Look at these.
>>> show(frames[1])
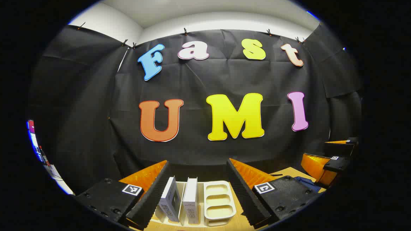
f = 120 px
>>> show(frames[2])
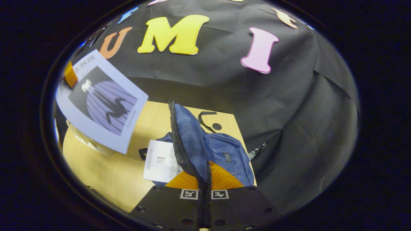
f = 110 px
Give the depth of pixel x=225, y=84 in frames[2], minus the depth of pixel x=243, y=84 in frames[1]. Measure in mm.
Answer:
-192 millimeters
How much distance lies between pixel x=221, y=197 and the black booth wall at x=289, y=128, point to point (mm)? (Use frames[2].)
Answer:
About 850 millimeters
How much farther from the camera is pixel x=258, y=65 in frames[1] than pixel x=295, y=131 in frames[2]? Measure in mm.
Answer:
164 millimeters
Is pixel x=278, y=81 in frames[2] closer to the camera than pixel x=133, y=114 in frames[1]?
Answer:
Yes
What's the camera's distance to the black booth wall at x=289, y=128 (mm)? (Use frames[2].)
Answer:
About 619 millimeters
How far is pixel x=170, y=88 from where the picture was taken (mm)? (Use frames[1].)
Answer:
About 732 millimeters
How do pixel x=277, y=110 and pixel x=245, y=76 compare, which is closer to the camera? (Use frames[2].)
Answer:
Pixel x=245, y=76
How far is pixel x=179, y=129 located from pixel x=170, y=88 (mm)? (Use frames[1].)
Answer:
About 331 millimeters
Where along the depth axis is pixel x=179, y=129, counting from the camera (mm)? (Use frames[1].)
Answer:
About 683 millimeters
